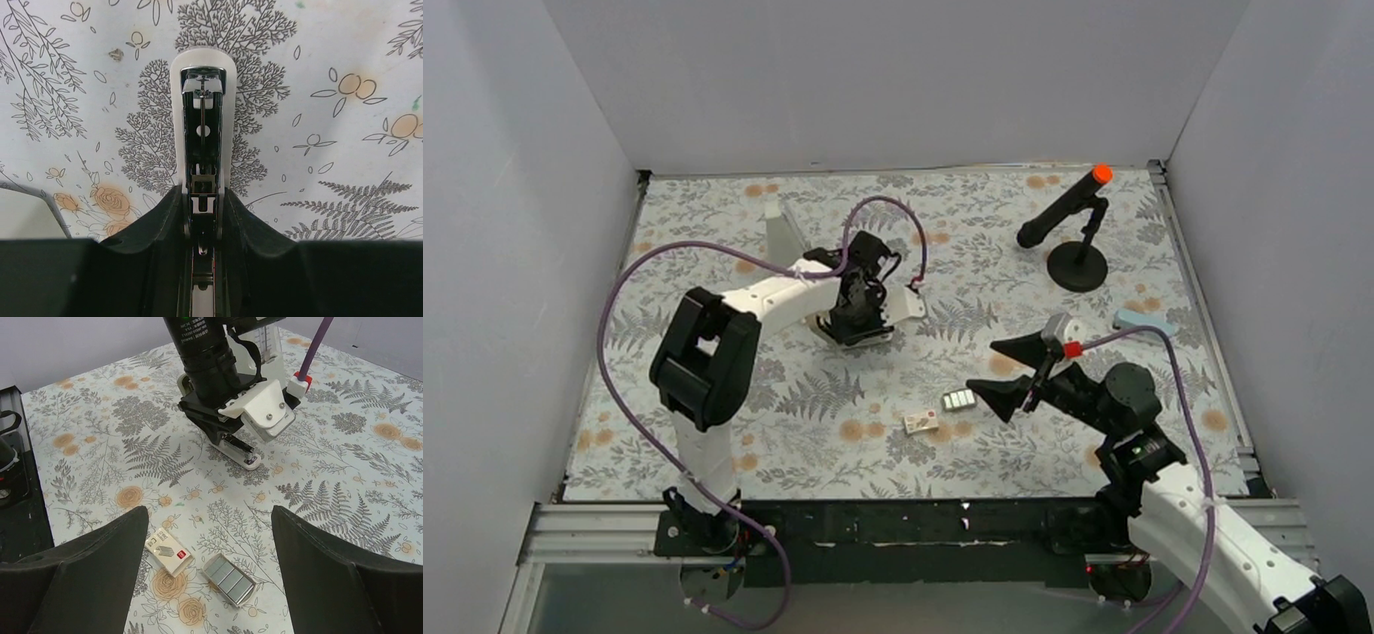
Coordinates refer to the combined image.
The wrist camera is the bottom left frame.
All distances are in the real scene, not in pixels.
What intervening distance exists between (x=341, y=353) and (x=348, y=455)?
1.166 feet

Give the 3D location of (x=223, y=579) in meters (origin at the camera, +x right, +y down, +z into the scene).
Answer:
(0.013, 0.110, 0.281)

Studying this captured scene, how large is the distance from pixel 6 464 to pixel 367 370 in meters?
0.720

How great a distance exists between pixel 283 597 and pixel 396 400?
16.84 inches

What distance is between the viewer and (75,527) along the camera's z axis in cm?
35.7

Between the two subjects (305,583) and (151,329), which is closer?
(305,583)

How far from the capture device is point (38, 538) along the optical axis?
1.161ft

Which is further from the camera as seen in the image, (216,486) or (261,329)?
(261,329)

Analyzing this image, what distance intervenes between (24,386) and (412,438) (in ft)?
2.784

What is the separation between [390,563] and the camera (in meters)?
0.068

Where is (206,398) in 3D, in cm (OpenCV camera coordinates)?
(-0.5, -9.5, 30.8)

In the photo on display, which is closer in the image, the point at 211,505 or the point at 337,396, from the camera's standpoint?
the point at 211,505

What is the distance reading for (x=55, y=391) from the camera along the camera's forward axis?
2.029 ft

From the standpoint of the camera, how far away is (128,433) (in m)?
0.482

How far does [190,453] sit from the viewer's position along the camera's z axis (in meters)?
0.431

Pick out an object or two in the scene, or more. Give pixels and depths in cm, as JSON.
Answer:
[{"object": "small whitish packet", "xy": [169, 552], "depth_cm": 30.0}]

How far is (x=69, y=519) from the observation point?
365mm

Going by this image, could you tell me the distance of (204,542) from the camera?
1.064ft
